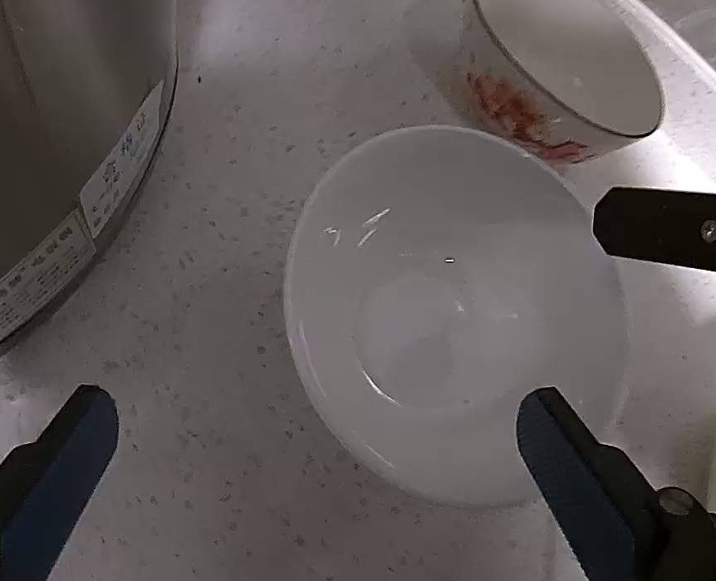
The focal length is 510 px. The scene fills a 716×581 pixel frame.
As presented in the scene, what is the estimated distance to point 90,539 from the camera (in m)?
0.163

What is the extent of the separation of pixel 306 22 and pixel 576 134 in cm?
15.8

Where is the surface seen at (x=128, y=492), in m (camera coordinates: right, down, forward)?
(-0.085, 0.078, 0.172)

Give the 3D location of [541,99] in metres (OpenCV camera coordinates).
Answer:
(0.085, -0.086, 0.216)

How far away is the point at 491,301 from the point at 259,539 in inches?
5.13

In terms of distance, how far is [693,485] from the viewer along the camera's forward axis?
0.238 m

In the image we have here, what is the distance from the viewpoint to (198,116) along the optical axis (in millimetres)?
227

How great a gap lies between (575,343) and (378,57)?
0.605 feet

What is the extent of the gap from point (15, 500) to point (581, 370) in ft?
0.614

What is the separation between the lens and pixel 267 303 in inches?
8.25

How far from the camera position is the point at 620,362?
7.15 inches

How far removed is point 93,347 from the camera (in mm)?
184

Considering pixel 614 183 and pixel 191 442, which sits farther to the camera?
pixel 614 183

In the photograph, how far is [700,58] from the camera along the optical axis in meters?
0.274

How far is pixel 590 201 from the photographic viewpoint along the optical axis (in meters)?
0.279

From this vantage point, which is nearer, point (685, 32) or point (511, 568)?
point (511, 568)

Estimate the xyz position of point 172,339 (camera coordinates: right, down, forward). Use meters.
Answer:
(-0.073, 0.020, 0.195)

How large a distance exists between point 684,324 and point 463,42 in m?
0.211

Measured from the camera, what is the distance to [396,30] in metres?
0.282

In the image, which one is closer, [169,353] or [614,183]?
[169,353]

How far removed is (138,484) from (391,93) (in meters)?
0.224
